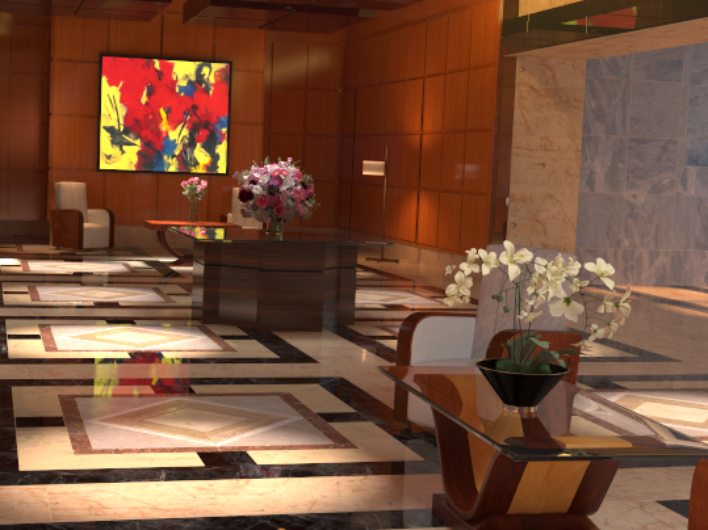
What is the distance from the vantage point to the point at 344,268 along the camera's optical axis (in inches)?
389

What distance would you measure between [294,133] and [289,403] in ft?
46.4

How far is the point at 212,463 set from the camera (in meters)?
5.15

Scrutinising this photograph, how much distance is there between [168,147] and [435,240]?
4343 millimetres

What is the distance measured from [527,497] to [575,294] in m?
9.38

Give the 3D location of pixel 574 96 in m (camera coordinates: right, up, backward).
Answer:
(2.65, 2.03, -14.22)

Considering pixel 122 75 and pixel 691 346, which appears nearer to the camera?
pixel 691 346

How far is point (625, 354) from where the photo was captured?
899cm

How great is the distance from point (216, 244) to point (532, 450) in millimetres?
6158

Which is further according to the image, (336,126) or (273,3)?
(336,126)

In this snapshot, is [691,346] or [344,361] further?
[691,346]

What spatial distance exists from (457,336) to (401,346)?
1.08ft

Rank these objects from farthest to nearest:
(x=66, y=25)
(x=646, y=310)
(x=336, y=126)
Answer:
(x=336, y=126), (x=66, y=25), (x=646, y=310)

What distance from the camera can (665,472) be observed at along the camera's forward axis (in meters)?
5.43

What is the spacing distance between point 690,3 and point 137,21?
30.3ft

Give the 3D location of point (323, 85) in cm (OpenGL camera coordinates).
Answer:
(-54, 314, -2038)

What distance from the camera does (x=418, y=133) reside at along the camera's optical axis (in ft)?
55.6

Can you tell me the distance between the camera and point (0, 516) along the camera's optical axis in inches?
167

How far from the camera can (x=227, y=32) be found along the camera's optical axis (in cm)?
1759

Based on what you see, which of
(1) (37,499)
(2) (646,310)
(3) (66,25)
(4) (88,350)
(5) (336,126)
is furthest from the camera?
(5) (336,126)

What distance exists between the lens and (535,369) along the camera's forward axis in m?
4.17

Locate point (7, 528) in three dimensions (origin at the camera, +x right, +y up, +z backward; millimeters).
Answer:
(-1245, -946, -4110)

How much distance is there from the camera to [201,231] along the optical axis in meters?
9.82
